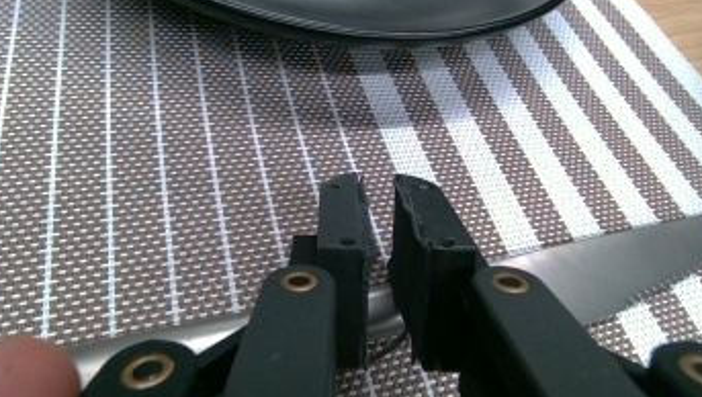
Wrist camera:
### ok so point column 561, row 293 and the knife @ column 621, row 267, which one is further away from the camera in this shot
My answer is the knife @ column 621, row 267.

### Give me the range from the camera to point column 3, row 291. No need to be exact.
0.09 m, roughly.

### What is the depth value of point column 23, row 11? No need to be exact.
Depth: 0.13 m.

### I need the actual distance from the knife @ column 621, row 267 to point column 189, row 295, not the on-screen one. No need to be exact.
approx 0.11 m

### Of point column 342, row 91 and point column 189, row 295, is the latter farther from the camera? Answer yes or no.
no

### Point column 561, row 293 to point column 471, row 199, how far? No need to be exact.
It comes to 0.04 m.

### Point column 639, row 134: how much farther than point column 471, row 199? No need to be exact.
Depth difference is 0.03 m.

